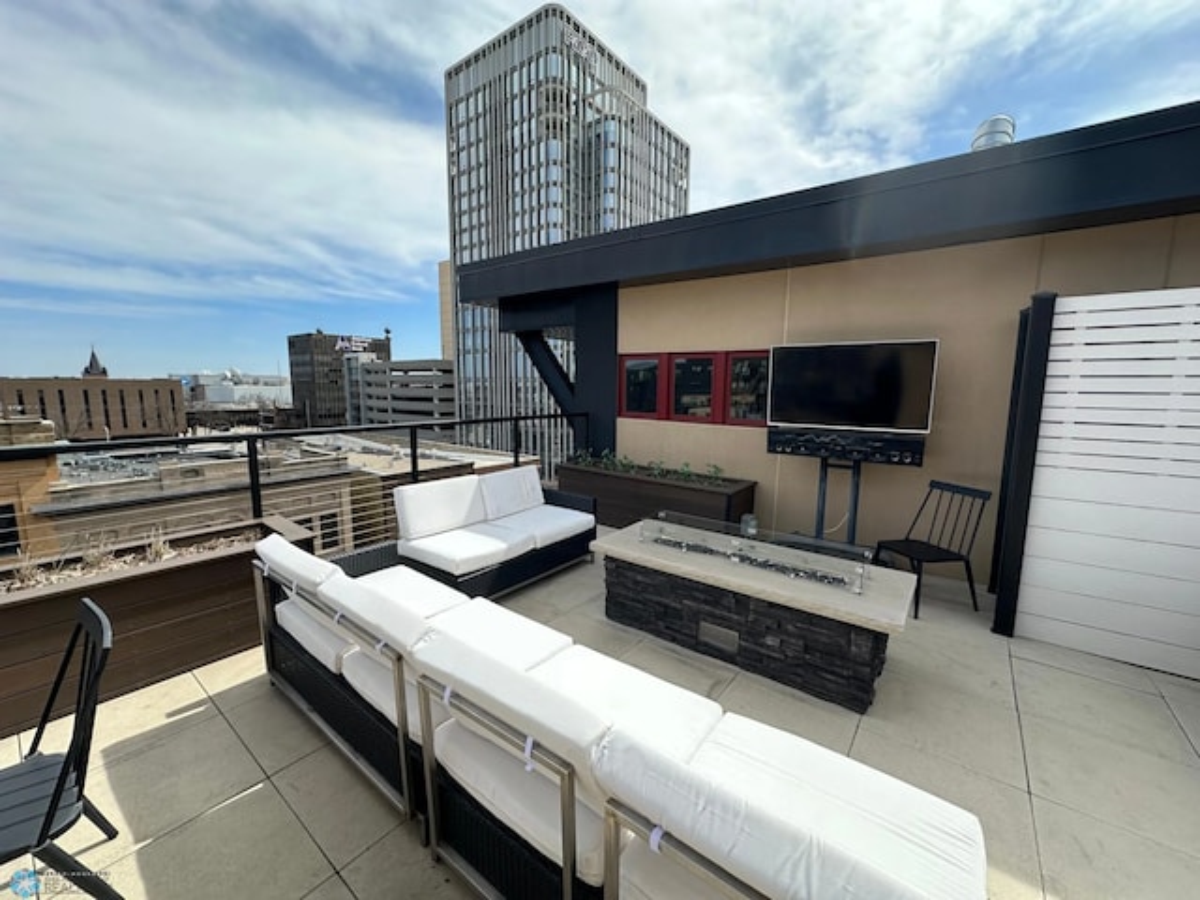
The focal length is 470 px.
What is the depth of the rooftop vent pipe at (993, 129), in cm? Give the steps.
Edge pixels: (972, 138), (1016, 129)
Physical span ≈ 36.2 cm
Apparent span = √((1016 - 972)² + (138 - 129)²) = 45 px
Depth = focal length × physical span / apparent span = 470 × 36.2 / 45 = 378.1 cm
